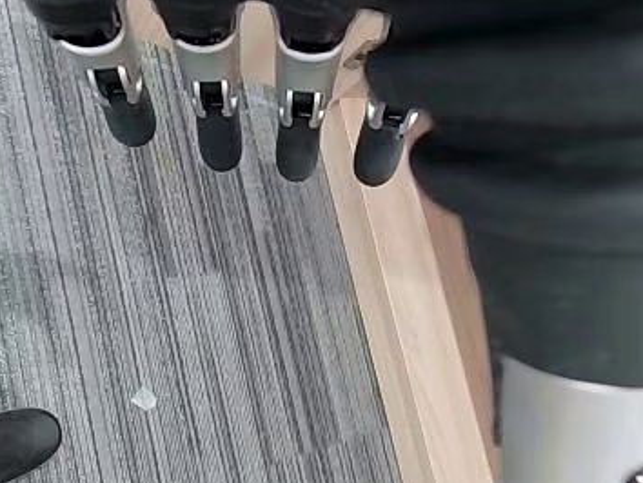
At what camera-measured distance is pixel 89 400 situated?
1.906 feet

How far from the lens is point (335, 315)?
2.611 ft

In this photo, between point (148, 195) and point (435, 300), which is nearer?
point (148, 195)

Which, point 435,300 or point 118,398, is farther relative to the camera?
point 435,300

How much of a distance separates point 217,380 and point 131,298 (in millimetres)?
143

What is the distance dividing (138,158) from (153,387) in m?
0.28

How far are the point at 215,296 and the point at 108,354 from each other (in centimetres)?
15.3

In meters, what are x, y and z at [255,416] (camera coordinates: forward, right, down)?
(0.686, -0.082, 0.218)

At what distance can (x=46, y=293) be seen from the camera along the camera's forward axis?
1.930ft

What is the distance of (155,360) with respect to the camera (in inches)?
24.99

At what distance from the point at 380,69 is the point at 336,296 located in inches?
29.45

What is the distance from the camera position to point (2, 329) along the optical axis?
55.4 cm

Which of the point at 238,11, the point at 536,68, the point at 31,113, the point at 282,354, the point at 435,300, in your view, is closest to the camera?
the point at 536,68

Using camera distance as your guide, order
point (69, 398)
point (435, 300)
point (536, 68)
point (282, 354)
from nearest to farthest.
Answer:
point (536, 68), point (69, 398), point (282, 354), point (435, 300)

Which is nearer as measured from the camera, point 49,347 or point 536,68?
point 536,68

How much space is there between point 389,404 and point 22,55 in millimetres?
634

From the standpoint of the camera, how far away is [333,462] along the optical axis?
73.0 centimetres

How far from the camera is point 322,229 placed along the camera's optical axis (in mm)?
823

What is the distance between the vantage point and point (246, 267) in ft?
2.41

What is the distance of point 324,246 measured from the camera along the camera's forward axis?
0.82 metres

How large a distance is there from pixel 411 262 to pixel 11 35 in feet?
1.87

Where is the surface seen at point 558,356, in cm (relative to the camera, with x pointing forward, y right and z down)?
(6.3, 2.5, 1.3)

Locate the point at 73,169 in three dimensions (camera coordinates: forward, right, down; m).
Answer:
(0.644, -0.286, -0.084)
